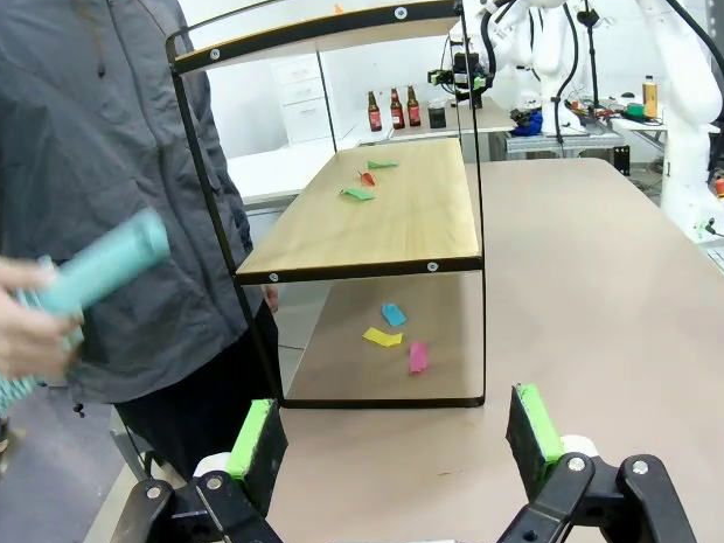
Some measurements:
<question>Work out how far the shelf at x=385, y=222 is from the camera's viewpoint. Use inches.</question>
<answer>15.1 inches</answer>
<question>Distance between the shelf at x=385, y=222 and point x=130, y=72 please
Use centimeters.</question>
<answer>34.8 centimeters</answer>
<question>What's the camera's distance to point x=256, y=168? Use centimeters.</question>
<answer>147.4 centimeters</answer>
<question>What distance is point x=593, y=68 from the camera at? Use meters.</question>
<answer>2.163 meters</answer>
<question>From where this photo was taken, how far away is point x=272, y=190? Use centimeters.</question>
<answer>116.3 centimeters</answer>
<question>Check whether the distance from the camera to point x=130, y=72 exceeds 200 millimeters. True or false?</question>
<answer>true</answer>
